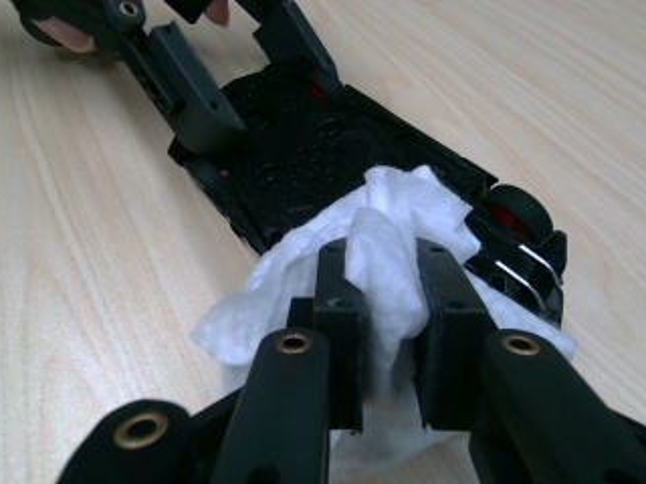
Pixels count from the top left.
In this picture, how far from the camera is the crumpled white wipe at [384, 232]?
around 87mm

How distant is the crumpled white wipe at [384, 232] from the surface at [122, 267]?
around 111mm

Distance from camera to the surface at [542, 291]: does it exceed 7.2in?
no

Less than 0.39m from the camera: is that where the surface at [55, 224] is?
yes

